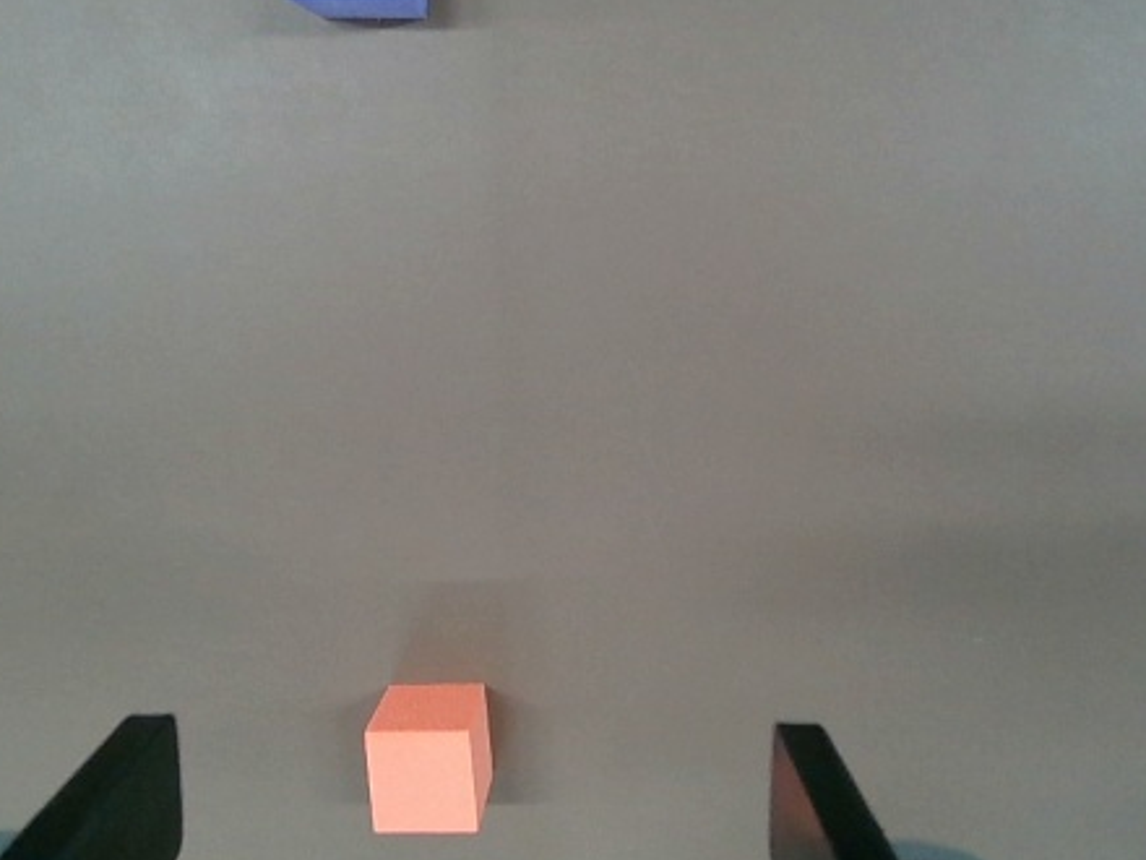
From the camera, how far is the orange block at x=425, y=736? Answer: 56.3 centimetres
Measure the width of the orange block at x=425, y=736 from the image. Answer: 7.1 centimetres
